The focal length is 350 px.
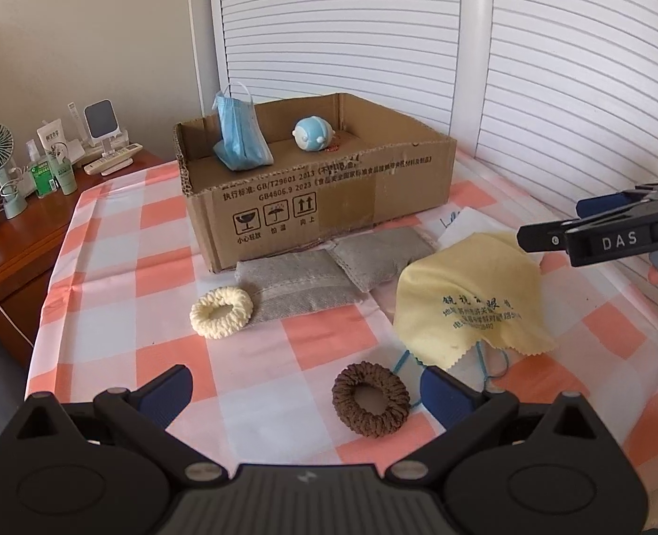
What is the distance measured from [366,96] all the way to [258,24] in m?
0.370

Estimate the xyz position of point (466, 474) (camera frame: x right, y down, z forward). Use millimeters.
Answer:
(26, 38, 53)

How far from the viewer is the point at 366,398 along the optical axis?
7.42 inches

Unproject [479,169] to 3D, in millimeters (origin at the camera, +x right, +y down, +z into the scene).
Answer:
(209, -137, 441)

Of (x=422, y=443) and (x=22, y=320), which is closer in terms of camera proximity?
(x=422, y=443)

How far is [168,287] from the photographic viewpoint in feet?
0.890

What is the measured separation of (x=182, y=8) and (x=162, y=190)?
0.755m

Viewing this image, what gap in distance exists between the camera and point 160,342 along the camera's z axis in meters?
0.229

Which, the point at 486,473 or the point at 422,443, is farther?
the point at 422,443

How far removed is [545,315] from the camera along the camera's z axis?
9.47 inches

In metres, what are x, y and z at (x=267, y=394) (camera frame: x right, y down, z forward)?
(-0.037, 0.077, 0.201)

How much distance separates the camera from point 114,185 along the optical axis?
42.7 cm

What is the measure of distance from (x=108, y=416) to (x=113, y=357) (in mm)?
179

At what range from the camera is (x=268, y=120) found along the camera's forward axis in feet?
1.508

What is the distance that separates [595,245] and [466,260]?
104mm

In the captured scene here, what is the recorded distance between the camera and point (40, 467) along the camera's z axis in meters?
0.043

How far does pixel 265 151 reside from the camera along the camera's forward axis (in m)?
0.402

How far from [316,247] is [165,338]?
0.148 m

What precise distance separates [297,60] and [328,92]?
0.117m

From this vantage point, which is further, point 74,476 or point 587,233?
point 587,233

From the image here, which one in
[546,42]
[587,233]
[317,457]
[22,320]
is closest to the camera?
[587,233]

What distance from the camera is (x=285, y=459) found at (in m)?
0.168

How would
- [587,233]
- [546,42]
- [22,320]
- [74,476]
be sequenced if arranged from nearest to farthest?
[74,476] < [587,233] < [546,42] < [22,320]
